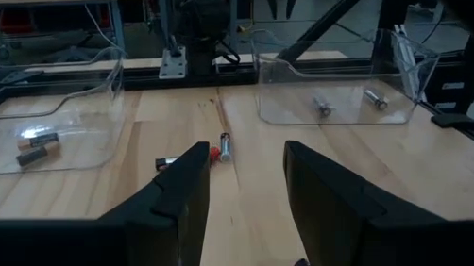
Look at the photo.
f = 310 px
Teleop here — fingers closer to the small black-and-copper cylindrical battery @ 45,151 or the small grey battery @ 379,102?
The small black-and-copper cylindrical battery.

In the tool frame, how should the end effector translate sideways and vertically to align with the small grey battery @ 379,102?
Right: 243 mm, down: 108 mm.

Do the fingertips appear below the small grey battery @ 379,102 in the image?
Yes.

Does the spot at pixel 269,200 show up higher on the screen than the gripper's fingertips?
No.

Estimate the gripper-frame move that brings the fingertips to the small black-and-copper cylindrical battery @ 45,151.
Left: 228 mm, down: 136 mm, forward: 244 mm.

